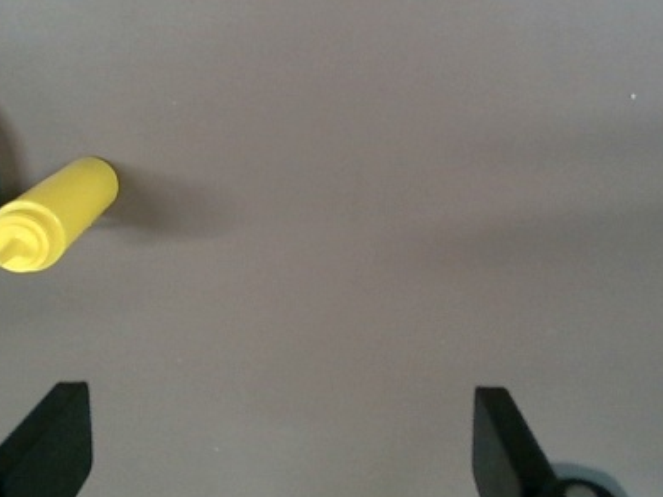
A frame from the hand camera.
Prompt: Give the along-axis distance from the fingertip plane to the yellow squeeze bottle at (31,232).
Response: 239mm

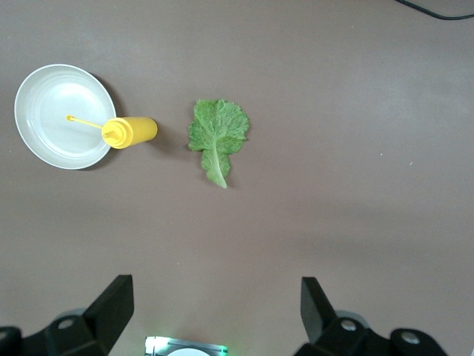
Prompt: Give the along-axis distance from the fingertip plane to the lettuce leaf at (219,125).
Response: 414mm

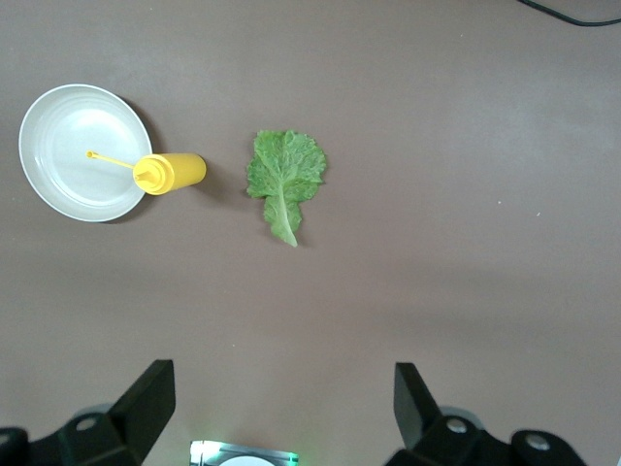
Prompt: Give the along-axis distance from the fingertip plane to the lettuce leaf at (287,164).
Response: 414mm

